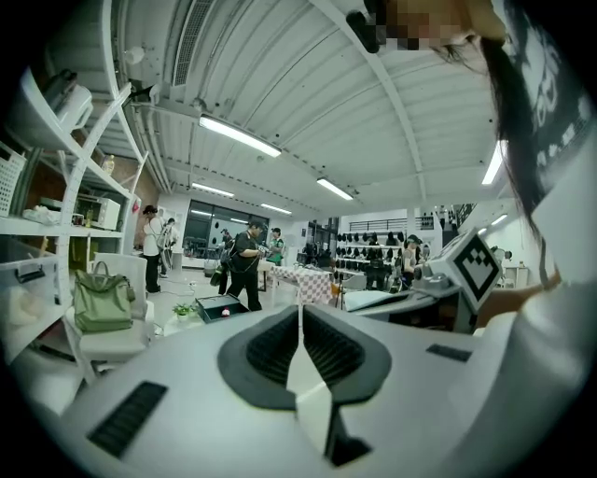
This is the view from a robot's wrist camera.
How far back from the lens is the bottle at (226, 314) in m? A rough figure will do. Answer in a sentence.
It's about 0.7 m away.
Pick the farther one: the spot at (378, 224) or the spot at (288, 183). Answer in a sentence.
The farther one is the spot at (378, 224).
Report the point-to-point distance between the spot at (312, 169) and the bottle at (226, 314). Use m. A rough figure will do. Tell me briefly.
About 2.9 m apart.
